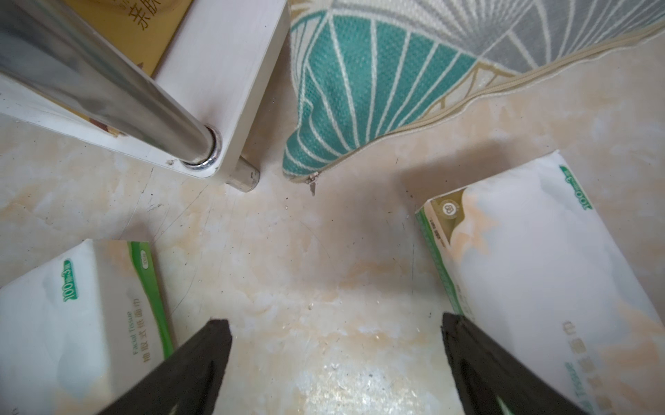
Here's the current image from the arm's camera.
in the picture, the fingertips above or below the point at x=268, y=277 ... below
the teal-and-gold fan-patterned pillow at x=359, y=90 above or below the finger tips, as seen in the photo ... above
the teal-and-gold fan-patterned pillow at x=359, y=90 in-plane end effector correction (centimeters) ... 0.9 to the right and 8.4 up
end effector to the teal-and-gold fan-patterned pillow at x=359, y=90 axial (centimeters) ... 4.6
